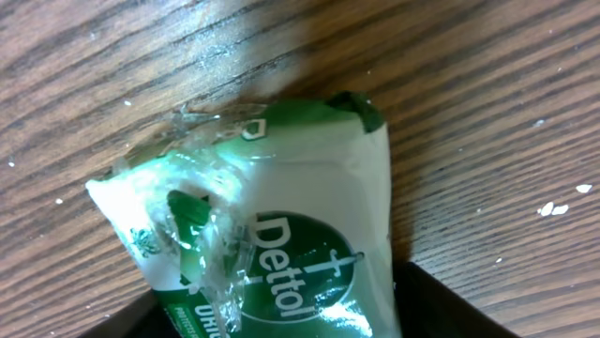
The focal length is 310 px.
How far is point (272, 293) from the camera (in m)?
0.064
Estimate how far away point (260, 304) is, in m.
0.064
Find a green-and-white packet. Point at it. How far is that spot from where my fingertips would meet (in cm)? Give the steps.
Where the fingertips would meet: at (296, 279), depth ≈ 9.5 cm
Green-and-white packet: at (247, 214), depth ≈ 5.7 cm
Forward = object depth - fingertip depth = 5.7 - 9.5 = -3.8 cm
Right of the fingertips ≈ -0.9 cm
Down from the fingertips ≈ -2.6 cm
Total distance = √(forward² + right² + down²) = √((-3.8)² + (-0.9)² + (-2.6)²) = 4.7 cm
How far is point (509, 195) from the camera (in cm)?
8.5
